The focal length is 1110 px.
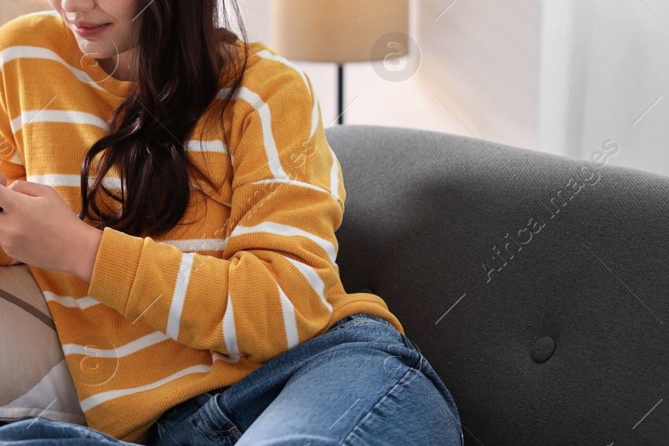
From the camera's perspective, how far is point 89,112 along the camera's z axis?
4.57 feet

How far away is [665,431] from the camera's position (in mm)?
1198

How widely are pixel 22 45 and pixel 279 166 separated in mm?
389

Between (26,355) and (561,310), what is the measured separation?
625 millimetres

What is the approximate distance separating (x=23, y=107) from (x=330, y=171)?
15.7 inches

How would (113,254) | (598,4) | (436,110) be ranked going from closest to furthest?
(113,254)
(598,4)
(436,110)

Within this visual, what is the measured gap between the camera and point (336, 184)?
4.50 feet

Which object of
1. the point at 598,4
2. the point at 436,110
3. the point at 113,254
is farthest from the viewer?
the point at 436,110

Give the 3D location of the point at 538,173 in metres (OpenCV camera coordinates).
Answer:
(0.26, -0.06, 1.43)

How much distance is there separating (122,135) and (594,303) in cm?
59

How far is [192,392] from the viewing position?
1269 mm

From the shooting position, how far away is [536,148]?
230cm

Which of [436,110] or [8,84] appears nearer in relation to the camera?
[8,84]

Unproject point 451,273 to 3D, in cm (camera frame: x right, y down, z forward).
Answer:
(15, 6, 140)

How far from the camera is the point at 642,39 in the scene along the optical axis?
6.49 feet

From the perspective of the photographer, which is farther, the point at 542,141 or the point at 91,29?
the point at 542,141

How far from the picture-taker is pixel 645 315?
1253 millimetres

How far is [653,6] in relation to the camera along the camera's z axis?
6.43 ft

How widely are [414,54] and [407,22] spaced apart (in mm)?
133

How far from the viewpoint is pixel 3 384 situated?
1.26m

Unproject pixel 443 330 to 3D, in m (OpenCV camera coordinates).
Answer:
(0.13, 0.13, 1.39)

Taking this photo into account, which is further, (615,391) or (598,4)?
(598,4)

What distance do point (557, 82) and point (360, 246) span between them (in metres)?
0.79
